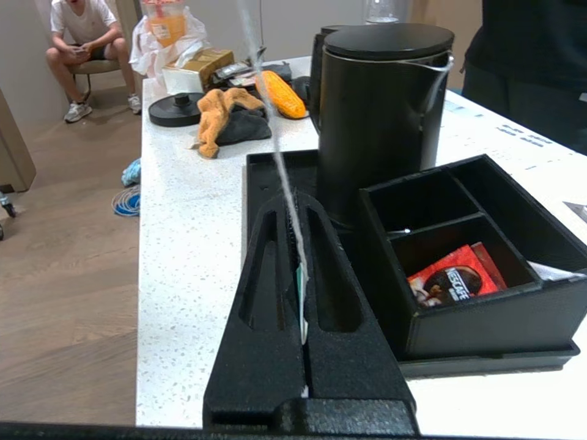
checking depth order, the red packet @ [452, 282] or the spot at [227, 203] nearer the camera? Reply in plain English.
The red packet @ [452, 282] is closer.
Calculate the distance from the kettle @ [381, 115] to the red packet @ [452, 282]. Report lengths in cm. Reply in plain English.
The distance is about 15.9 cm.
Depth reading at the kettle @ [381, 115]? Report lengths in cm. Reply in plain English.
The depth is 36.9 cm.
